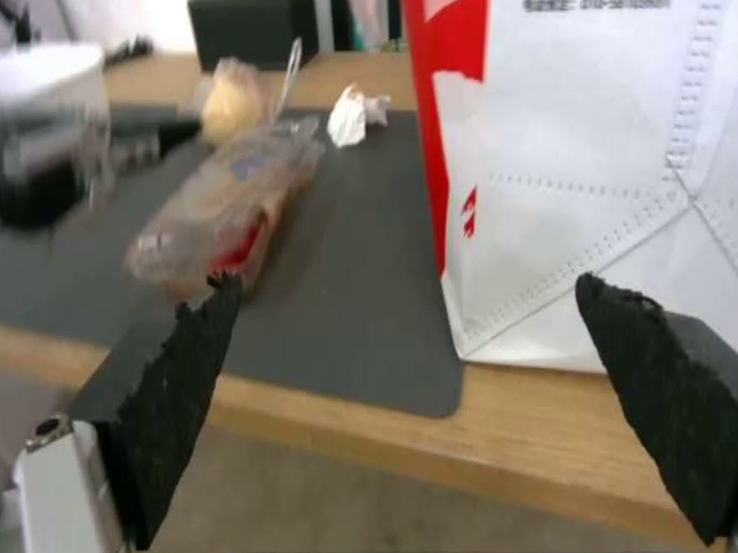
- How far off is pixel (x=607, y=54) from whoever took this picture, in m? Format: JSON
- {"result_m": 0.183}
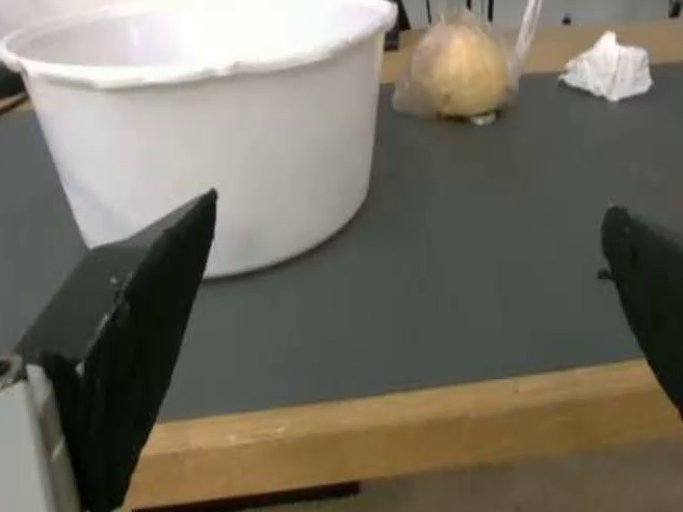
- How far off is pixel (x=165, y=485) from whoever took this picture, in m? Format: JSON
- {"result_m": 0.211}
